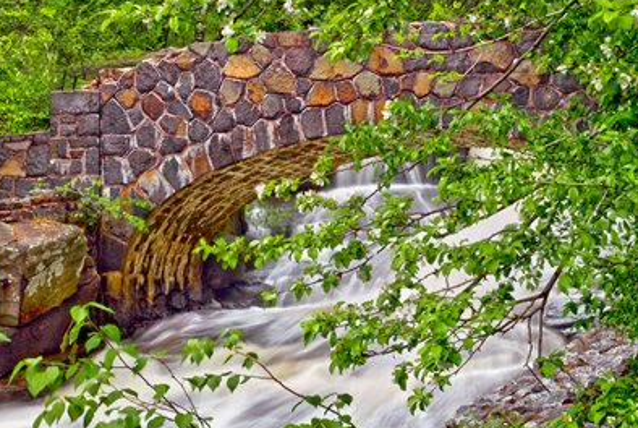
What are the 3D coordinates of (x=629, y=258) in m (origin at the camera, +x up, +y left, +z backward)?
(-0.13, -0.89, -2.50)

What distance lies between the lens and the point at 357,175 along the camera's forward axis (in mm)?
11313

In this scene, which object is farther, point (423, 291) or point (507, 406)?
point (507, 406)

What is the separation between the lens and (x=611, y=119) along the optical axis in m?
2.60

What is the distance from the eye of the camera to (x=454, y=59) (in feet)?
23.2

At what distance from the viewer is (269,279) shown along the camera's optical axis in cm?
1099

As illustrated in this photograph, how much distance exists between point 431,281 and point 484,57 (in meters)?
2.46

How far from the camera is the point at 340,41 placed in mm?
2893

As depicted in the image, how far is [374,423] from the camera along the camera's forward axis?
599 cm

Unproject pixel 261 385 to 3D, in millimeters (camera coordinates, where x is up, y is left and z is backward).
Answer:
(-1408, 483, -6879)

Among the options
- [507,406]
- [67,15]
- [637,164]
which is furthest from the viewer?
[67,15]

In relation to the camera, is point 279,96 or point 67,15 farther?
point 67,15

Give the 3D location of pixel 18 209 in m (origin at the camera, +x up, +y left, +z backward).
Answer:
(0.04, 2.78, -7.48)

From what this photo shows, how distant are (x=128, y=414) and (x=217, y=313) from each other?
26.3ft

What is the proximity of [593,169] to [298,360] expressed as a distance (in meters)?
5.39

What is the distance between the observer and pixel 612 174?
2.15 metres

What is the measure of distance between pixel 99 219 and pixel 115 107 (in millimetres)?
1087

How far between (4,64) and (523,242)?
6.32 m

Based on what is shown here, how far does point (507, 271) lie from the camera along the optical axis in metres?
2.69

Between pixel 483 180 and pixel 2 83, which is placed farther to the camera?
pixel 2 83

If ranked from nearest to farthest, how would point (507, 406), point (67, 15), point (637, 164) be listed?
point (637, 164), point (507, 406), point (67, 15)

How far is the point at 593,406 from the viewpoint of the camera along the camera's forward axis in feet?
9.24

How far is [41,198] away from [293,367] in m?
2.82
